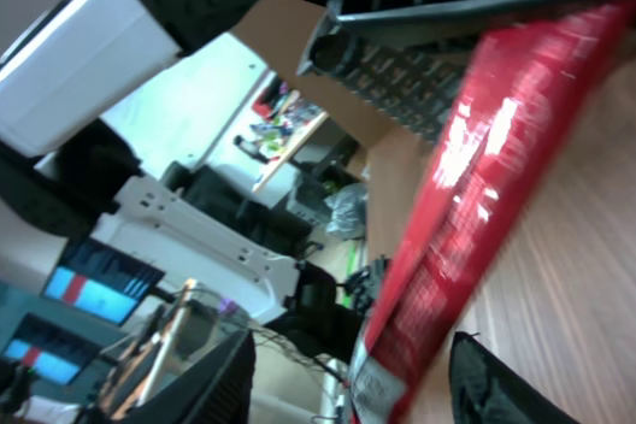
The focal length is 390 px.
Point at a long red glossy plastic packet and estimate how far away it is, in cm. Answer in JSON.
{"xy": [539, 64], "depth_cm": 7.4}
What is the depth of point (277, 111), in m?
2.300
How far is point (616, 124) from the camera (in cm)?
41.1
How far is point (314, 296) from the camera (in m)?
0.432
